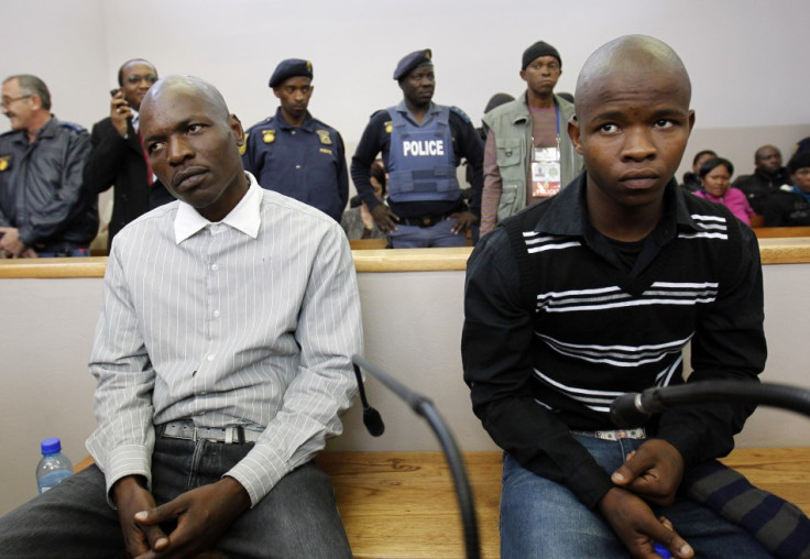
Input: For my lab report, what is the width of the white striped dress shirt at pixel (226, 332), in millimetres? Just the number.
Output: 558
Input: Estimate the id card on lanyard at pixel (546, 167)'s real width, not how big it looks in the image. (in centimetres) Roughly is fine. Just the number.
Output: 11
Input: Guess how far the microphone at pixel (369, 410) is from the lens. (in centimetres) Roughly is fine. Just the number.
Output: 141
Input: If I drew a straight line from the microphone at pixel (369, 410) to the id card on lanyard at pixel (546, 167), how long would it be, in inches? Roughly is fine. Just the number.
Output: 67
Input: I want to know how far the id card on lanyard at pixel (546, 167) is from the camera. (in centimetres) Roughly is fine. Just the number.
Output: 289
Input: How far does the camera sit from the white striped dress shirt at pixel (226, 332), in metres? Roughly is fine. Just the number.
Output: 1.54
